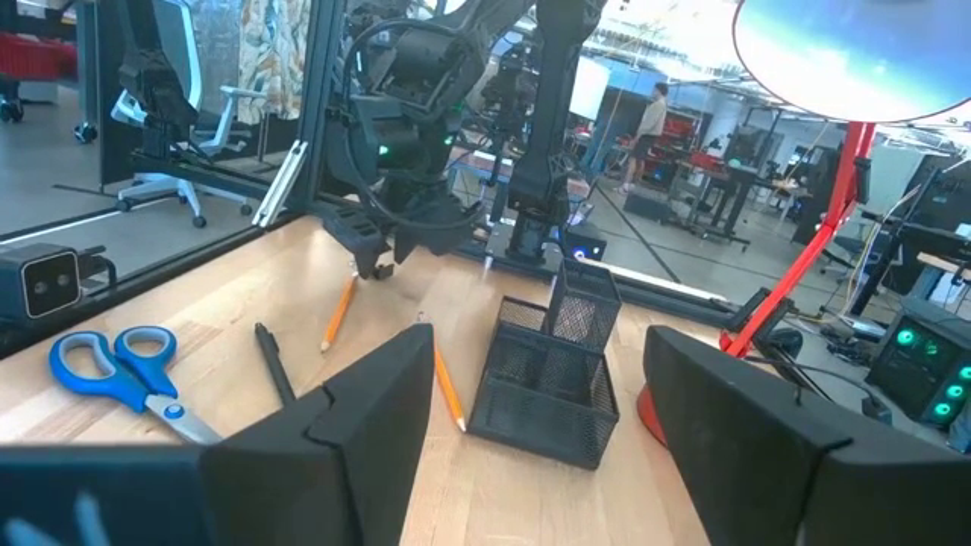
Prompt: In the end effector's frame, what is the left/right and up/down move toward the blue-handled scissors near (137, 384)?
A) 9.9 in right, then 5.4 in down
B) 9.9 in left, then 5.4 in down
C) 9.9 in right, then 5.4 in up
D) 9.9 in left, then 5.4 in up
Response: B

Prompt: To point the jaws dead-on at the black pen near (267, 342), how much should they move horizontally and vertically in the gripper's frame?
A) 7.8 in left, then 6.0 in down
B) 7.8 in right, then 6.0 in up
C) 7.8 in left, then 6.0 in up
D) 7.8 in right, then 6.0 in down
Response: A

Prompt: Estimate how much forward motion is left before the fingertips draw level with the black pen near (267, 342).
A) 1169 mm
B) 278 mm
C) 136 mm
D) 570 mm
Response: B

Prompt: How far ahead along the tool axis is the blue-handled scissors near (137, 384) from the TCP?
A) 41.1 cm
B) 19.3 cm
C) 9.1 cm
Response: B

